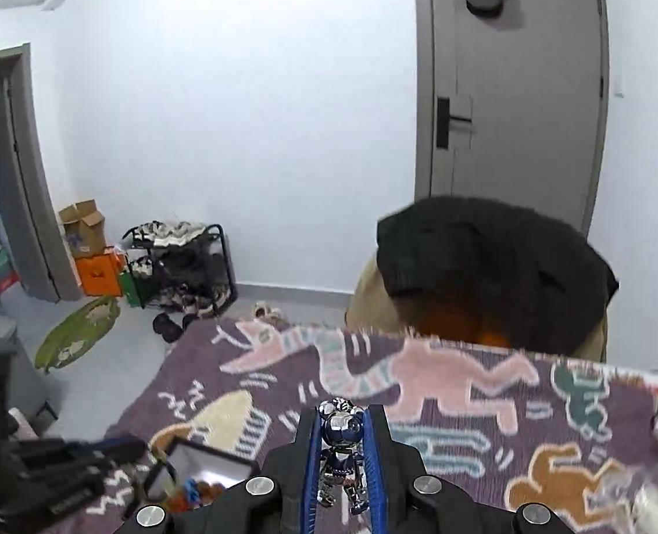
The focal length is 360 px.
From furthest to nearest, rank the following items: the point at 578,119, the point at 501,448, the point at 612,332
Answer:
the point at 578,119, the point at 612,332, the point at 501,448

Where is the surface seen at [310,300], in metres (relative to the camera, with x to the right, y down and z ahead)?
(-0.104, 0.190, 2.028)

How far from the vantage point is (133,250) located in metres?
1.973

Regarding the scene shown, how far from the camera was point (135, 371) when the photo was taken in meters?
1.567

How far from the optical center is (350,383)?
18.56 inches

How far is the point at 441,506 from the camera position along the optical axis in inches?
2.44

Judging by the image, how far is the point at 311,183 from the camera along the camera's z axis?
5.704 ft

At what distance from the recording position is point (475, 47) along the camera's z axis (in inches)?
49.13

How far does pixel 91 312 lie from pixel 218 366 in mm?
2197

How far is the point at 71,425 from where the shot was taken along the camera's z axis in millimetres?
1224

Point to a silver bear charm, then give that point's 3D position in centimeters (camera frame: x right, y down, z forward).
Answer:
[342,452], at (0.4, 6.2, 10.9)

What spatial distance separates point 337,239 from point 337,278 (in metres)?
0.226

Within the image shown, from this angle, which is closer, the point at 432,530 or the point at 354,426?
the point at 432,530

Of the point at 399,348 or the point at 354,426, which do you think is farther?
the point at 399,348

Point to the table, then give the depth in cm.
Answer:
[450,409], 41.5 cm

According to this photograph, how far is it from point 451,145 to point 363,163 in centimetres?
41.2

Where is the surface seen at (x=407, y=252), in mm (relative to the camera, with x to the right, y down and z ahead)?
(144, -29, 656)

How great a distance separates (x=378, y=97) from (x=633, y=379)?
144.3 cm

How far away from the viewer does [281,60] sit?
1.492m
